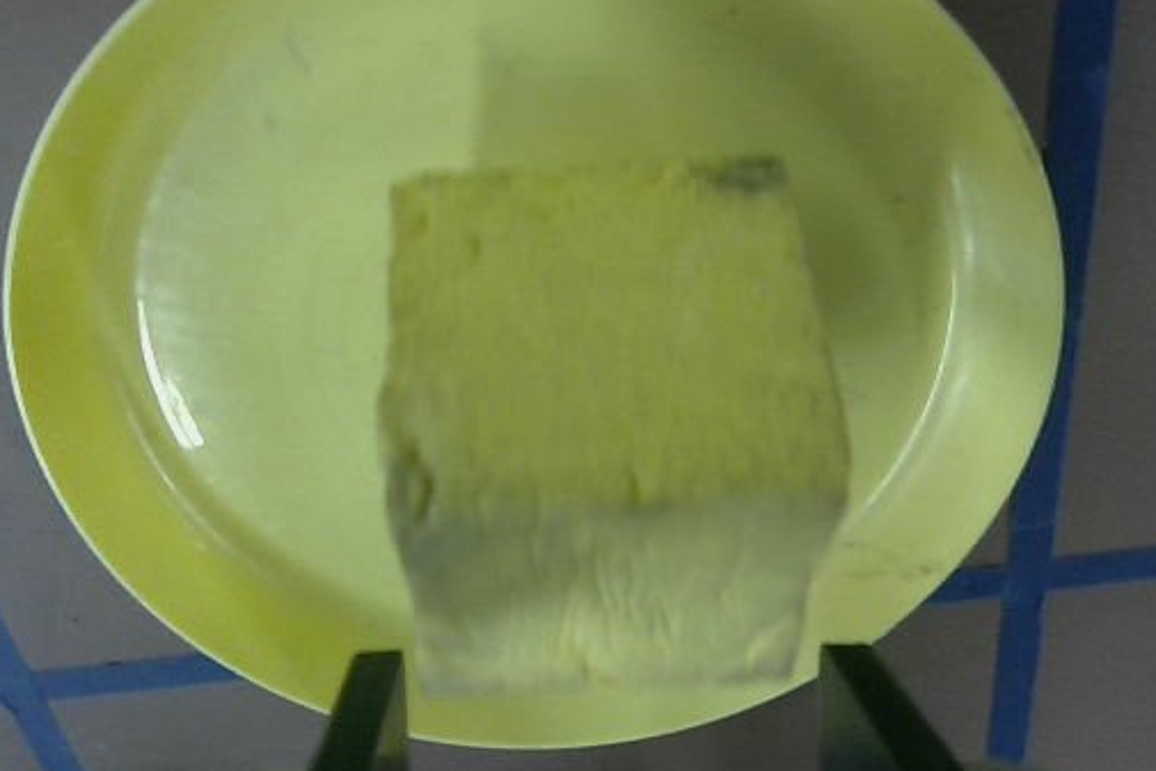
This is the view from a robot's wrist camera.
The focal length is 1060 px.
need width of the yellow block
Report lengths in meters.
0.060 metres or so.
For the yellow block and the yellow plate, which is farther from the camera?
That's the yellow plate.
